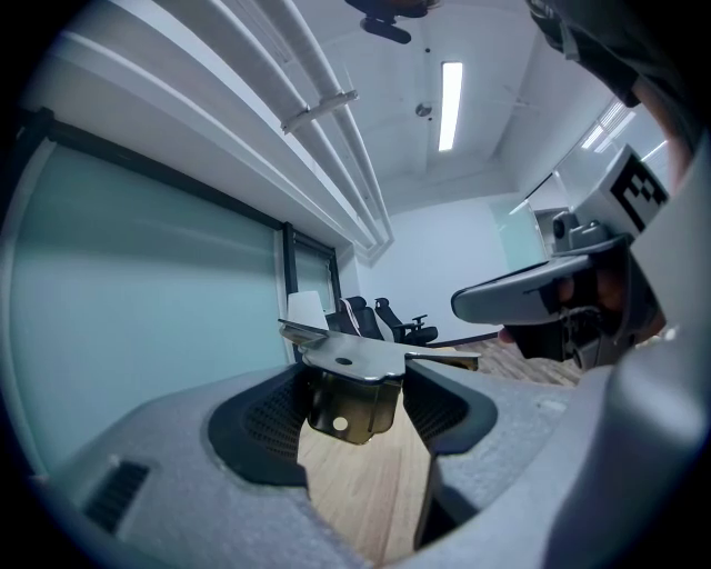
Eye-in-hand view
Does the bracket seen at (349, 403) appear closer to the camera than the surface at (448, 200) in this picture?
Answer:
yes
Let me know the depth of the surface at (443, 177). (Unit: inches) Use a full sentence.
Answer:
From the lens, the surface at (443, 177) is about 107.7 inches away.
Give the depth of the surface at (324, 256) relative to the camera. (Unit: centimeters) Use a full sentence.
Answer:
The surface at (324, 256) appears at a camera distance of 207.8 centimeters.
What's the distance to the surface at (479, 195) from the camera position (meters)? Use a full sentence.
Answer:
The depth of the surface at (479, 195) is 2.503 meters.
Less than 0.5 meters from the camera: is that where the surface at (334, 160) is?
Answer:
no
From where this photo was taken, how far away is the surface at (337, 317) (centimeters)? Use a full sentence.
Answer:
The surface at (337, 317) lies at roughly 176.9 centimeters from the camera.
